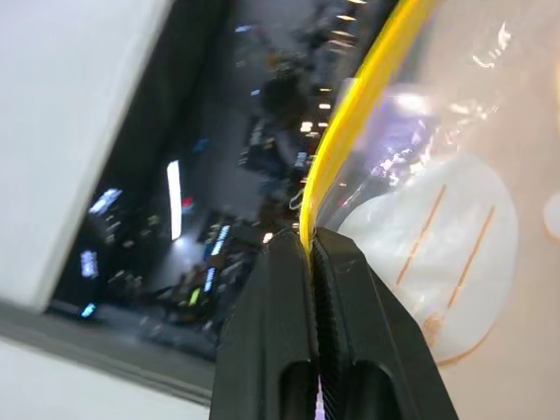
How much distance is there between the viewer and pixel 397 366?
0.206 feet

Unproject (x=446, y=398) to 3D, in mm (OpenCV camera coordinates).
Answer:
(26, 29, 61)

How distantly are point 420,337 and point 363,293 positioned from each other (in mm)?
12

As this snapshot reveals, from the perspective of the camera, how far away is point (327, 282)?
7.5 cm

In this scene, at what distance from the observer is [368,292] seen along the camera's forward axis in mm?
71

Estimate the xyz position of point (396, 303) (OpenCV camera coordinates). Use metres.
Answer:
(0.021, 0.017, 0.071)

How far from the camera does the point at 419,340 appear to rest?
0.216 ft

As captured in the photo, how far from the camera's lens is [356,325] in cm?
6.5

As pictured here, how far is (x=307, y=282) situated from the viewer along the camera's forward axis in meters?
0.07

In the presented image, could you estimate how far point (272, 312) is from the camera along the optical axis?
0.07m

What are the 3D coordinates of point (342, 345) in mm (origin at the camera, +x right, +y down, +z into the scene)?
(10, 22, 64)

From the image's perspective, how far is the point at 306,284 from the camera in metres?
0.07

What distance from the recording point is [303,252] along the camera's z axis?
81 millimetres
